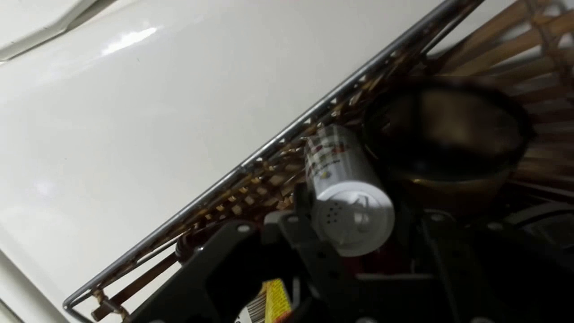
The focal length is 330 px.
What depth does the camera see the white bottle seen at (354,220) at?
16.0 cm.
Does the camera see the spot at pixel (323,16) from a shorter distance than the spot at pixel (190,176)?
Yep.
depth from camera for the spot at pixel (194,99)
26.1 cm.
